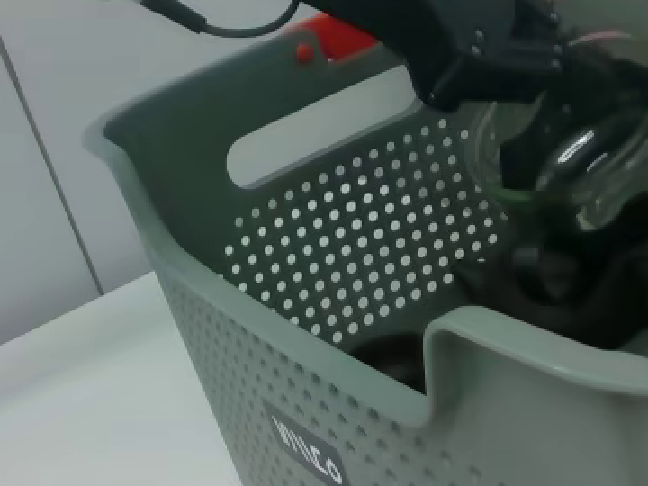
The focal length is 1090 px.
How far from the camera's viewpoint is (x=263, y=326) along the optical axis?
0.33m

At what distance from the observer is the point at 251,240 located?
52.5 centimetres

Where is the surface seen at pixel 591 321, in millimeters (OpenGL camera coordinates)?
(126, -37, -531)

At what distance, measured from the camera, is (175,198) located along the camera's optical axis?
0.50 meters

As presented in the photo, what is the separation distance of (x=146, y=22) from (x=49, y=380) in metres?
0.27

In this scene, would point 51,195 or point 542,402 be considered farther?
point 51,195

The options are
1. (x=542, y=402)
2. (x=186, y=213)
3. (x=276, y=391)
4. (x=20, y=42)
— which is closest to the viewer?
(x=542, y=402)

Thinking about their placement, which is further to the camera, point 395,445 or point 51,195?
point 51,195

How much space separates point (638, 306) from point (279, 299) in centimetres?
17.3

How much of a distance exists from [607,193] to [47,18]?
1.431 ft

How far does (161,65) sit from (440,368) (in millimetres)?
589

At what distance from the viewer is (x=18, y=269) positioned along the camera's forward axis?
2.563 ft

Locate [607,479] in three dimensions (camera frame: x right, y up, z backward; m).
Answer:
(0.056, -0.047, -0.224)

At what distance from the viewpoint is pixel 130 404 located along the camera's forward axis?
0.64 metres

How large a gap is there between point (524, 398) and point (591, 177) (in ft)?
0.81

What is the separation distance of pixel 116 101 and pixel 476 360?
0.59 metres

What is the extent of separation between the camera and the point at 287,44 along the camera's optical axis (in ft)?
1.69

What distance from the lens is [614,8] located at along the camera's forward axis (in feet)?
1.68

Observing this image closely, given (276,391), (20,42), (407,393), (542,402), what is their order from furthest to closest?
(20,42), (276,391), (407,393), (542,402)

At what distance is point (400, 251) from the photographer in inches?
22.40

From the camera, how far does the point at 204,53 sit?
80.2 cm

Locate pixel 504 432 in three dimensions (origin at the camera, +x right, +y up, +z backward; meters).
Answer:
(0.039, -0.041, -0.243)

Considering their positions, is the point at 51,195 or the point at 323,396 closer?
the point at 323,396
